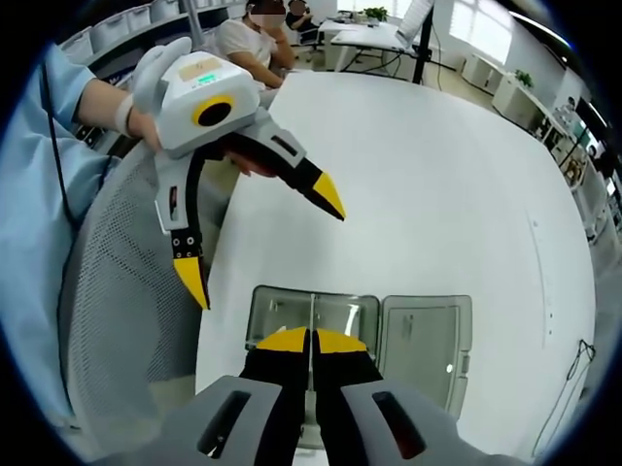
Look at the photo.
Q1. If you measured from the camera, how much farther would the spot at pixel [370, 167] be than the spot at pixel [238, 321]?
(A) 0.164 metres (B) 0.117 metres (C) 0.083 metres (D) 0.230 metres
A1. C

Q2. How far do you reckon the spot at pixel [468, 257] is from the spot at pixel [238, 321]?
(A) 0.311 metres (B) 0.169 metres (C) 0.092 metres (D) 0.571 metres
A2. A

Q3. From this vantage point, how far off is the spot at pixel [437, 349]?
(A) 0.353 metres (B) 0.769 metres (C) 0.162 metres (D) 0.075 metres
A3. C

